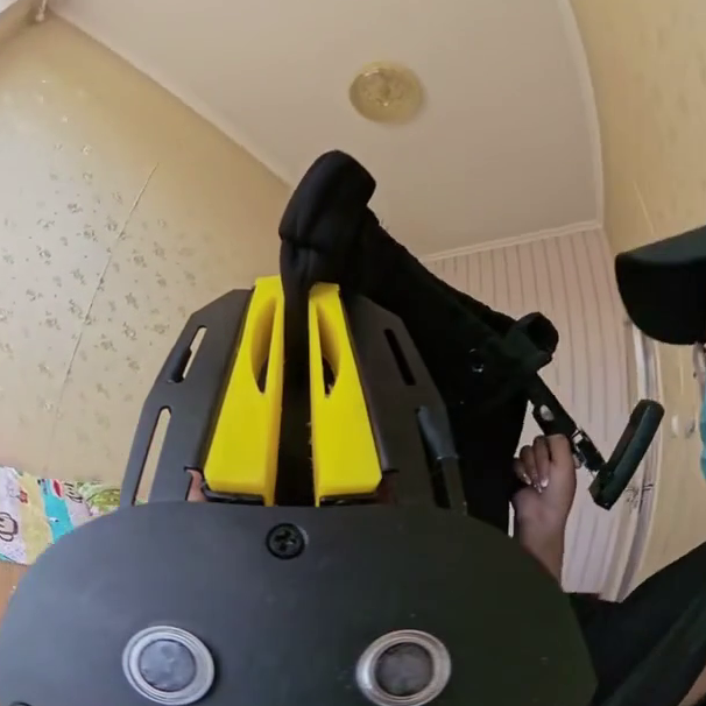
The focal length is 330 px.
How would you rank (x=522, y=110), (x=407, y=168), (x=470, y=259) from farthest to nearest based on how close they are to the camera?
(x=470, y=259) → (x=407, y=168) → (x=522, y=110)

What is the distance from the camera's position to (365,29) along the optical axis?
4.052ft

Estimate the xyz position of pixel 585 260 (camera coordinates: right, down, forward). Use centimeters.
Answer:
(203.2, -68.1, 240.9)

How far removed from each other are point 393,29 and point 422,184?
1238mm

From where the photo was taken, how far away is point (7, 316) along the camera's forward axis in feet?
3.391

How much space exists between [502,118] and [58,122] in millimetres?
2795

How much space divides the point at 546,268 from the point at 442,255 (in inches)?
41.72

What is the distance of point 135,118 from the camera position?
1445 millimetres

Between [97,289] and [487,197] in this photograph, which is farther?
[487,197]

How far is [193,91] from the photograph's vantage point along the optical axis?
1628mm

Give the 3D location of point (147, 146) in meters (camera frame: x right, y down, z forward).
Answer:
(-1.303, -1.285, 1.539)

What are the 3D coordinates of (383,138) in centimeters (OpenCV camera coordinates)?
(26.2, -147.3, 197.7)

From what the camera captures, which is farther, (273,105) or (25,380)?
(273,105)

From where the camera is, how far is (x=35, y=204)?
1073 mm

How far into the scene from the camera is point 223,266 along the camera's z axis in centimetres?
203.5

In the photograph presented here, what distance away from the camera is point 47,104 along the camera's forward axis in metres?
0.966

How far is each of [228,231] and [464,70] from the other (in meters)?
1.873

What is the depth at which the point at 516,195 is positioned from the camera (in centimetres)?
227.1

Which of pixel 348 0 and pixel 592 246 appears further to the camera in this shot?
pixel 592 246

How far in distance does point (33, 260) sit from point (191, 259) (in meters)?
0.975

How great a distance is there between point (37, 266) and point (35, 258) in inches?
1.83

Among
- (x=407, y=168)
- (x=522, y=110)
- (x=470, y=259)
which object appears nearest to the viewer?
(x=522, y=110)

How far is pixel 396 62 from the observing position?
1.422m
